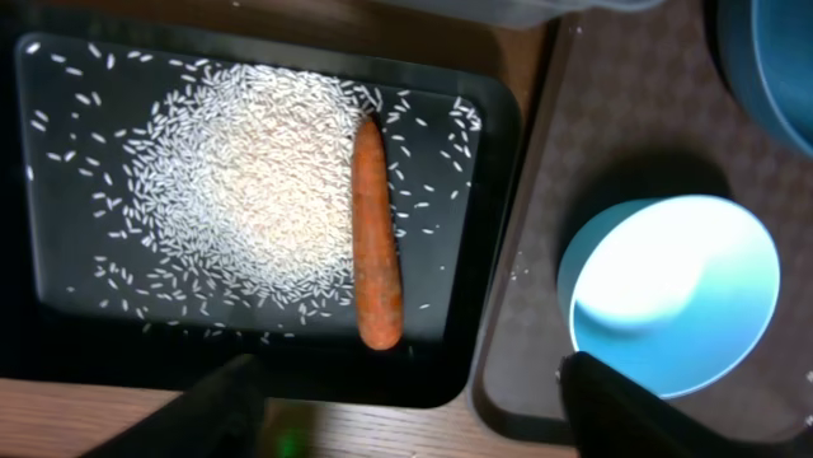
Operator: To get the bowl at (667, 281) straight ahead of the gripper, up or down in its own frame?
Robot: Down
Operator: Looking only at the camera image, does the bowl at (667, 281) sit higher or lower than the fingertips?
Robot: Higher
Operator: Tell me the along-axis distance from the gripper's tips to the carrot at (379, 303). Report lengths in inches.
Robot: Around 4.7 inches
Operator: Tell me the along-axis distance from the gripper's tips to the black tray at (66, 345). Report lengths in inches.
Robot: Around 4.7 inches
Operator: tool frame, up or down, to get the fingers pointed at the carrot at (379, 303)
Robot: Down
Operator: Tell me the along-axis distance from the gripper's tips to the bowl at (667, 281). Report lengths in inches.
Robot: Around 6.1 inches
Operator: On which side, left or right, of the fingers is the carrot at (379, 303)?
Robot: Left
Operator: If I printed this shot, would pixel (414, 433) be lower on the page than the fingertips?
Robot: Yes
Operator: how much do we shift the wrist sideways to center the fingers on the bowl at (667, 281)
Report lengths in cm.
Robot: Right: 16.9 centimeters
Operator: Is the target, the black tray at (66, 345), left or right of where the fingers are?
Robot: Left
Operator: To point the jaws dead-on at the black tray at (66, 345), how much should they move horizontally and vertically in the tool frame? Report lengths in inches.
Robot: Left: 8.1 inches and down: 3.9 inches
